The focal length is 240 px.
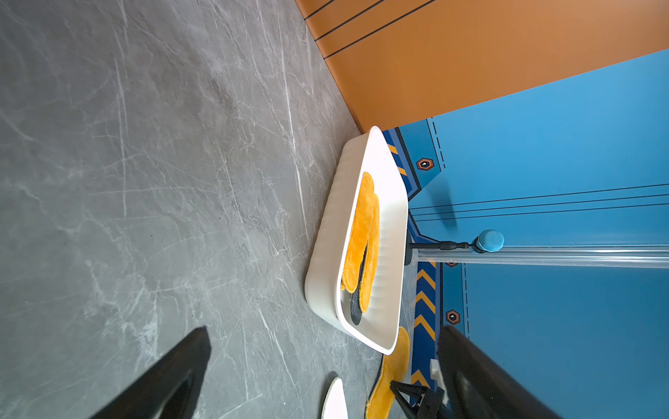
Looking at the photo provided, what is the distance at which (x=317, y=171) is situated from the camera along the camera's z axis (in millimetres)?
407

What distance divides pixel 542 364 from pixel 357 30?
0.924 meters

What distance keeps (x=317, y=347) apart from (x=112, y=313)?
0.893 ft

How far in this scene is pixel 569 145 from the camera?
52.0 cm

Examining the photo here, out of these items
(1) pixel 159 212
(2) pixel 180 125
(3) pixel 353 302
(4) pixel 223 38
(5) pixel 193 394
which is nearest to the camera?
(5) pixel 193 394

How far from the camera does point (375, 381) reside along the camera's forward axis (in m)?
0.523

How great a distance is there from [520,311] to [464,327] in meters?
0.170

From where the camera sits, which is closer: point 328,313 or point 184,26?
point 184,26

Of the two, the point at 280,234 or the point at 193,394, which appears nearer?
the point at 193,394

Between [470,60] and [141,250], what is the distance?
1.784ft

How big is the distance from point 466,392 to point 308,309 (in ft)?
0.972

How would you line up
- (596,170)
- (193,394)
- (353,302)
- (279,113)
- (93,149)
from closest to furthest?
(193,394)
(93,149)
(279,113)
(353,302)
(596,170)

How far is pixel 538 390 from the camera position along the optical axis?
0.666 metres

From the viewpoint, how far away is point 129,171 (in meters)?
0.185

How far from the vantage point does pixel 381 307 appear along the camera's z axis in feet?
1.618

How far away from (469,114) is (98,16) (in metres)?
0.583

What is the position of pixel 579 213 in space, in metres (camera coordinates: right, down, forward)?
(0.645, 0.008, 0.655)

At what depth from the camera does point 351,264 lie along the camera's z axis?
0.378 m

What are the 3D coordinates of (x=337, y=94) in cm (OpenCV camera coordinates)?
(0.5, -22.6, 49.5)

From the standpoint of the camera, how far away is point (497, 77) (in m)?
0.442

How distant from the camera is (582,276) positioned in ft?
2.467

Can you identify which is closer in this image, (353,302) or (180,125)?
(180,125)

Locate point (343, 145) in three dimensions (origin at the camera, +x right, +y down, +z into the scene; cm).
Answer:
(1.7, -12.5, 49.6)
